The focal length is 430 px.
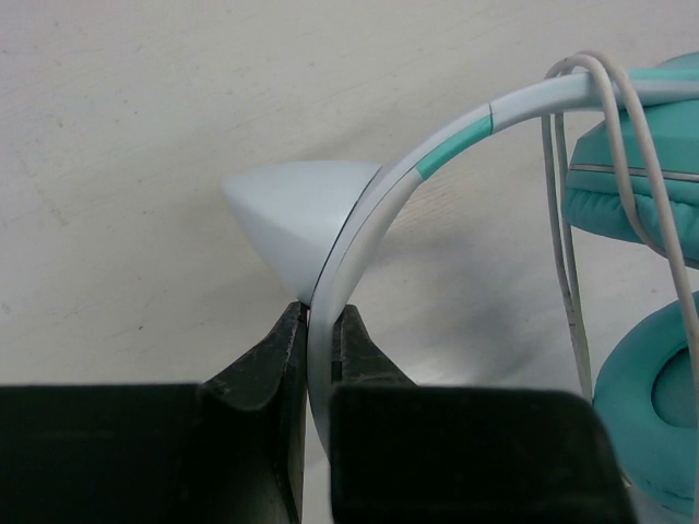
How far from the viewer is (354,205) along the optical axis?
123 millimetres

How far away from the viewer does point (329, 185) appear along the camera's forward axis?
0.128m

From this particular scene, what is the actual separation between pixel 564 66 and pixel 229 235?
0.685 feet

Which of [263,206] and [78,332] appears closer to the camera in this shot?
[263,206]

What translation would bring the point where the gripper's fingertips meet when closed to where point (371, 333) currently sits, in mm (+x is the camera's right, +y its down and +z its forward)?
(25, 26, 126)

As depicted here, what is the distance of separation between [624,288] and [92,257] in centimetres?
34.9

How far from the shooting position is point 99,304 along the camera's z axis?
26.9 centimetres

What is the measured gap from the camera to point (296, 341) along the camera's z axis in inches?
4.26

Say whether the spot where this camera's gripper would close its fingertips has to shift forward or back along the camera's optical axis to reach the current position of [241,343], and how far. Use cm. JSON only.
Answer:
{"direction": "forward", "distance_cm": 12.2}

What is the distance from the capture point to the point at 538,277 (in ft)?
0.929

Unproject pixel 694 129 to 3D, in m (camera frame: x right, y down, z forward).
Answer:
(0.087, -0.034, 0.105)

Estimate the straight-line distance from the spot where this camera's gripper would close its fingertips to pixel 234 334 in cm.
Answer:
13.9

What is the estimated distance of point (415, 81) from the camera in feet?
0.950

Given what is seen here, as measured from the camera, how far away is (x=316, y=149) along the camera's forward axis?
283 millimetres

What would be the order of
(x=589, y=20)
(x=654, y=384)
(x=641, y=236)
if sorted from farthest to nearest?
(x=589, y=20) → (x=654, y=384) → (x=641, y=236)

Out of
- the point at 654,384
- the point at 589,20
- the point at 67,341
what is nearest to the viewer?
the point at 654,384

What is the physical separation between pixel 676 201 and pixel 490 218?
177 millimetres

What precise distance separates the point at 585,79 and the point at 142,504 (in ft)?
0.420

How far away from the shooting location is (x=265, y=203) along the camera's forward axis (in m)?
0.132

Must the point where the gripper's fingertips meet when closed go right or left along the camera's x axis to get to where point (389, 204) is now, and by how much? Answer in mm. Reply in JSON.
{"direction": "right", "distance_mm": 18}

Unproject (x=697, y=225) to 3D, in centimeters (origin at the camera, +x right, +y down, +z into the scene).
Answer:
(8.8, -1.0, 10.5)

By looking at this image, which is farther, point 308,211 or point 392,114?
point 392,114

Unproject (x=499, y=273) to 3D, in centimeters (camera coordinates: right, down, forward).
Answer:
(10.4, 0.5, 28.2)

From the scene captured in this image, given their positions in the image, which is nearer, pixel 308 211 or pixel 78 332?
pixel 308 211

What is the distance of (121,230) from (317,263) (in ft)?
0.660

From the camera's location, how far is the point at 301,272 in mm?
127

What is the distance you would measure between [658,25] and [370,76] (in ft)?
0.687
